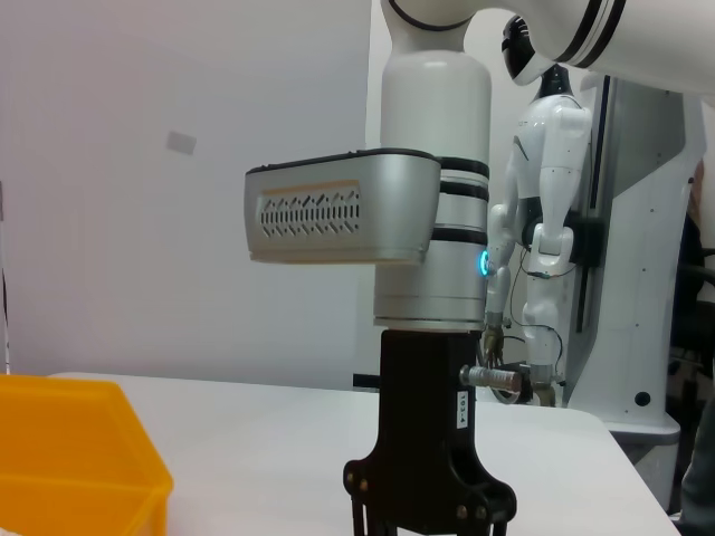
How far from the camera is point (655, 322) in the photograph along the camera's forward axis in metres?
1.902

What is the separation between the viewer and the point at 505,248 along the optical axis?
222.2 cm

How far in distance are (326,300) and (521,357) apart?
68.62 inches

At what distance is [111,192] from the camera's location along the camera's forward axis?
2.486 ft

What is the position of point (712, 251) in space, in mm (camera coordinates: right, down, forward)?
(1318, -69, 2498)

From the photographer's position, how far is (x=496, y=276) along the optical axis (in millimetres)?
2282

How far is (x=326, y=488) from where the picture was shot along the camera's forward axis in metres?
0.532

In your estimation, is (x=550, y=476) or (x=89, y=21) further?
(x=89, y=21)

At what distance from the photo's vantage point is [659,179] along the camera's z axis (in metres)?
1.822

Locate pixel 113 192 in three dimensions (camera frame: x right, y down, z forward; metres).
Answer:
(-0.261, -0.087, 0.758)

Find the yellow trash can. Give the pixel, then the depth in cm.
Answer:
(66, 457), 40.3 cm

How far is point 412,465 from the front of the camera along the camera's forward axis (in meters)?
0.334

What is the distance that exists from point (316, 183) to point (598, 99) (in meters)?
1.747

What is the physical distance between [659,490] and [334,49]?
5.591 ft

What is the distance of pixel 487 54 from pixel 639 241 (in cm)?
97.7

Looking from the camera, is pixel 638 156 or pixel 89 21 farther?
pixel 638 156

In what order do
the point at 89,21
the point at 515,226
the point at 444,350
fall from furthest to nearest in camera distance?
the point at 515,226
the point at 89,21
the point at 444,350

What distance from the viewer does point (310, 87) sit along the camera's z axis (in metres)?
0.738
